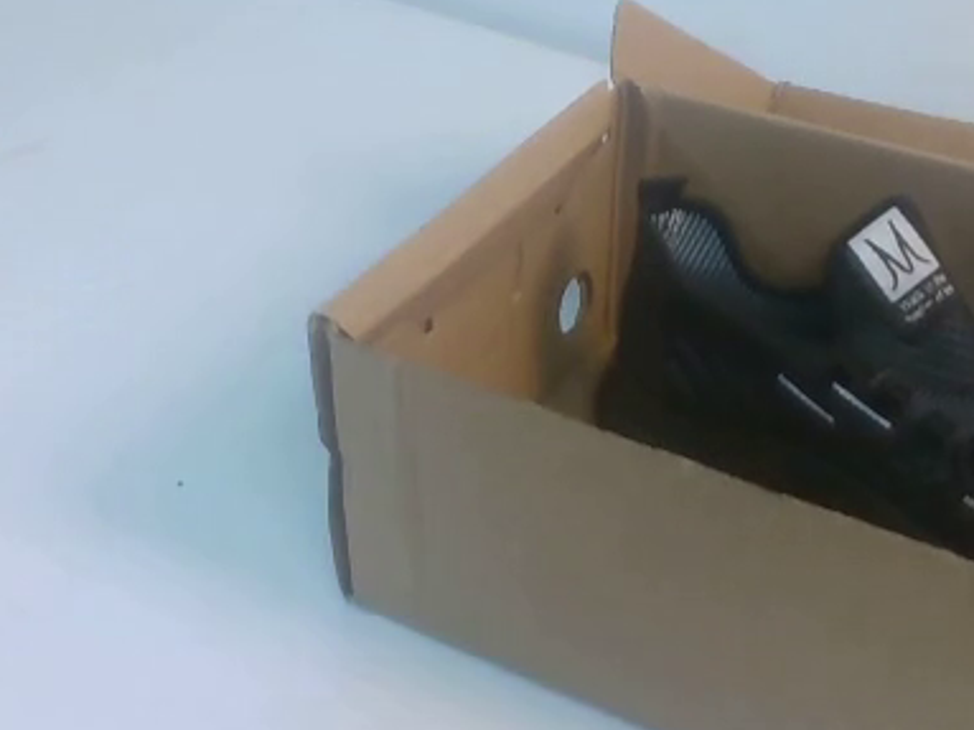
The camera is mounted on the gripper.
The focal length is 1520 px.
Input: What's the physical length of the white tongue label seen at x=906, y=270? Give it in inches.
Output: Approx. 1.5 inches
